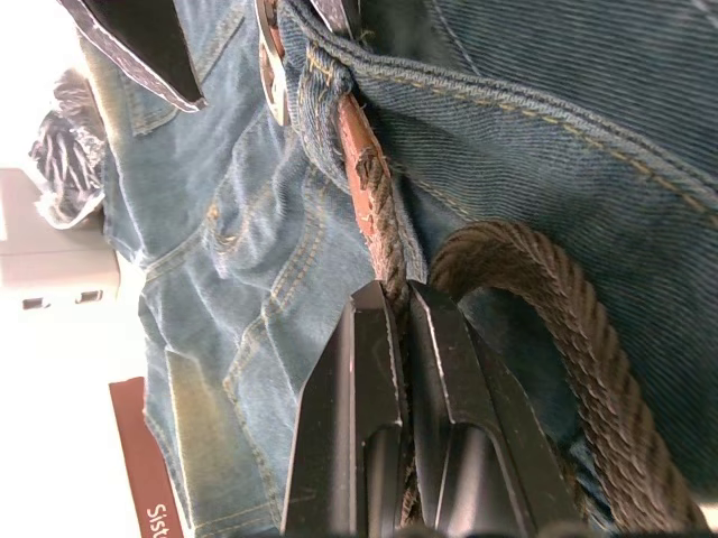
Q: How far away from the viewer does the braided belt at column 537, row 291 sit? Reply in plain English.
A: Roughly 8.8 cm from the viewpoint.
Q: How far away does the spot at pixel column 181, row 456 sit from the point where this was shot? Reply in plain English.
A: Approximately 24.9 cm.
Q: What distance is there between the braided belt at column 537, row 291 and the spot at pixel column 477, row 148? Reply in plain English.
A: Close to 3.5 cm.
Q: Let me know whether the spot at pixel column 457, row 42 is farther from the camera than 22 cm.
A: no
Q: What's the camera depth reading for the spot at pixel column 213, row 266? Reply in plain English.
A: That's 24.0 cm.
Q: In this image, which is closer: the spot at pixel column 697, row 145 or the spot at pixel column 477, row 148? Reply in plain English.
A: The spot at pixel column 697, row 145 is nearer the lens.
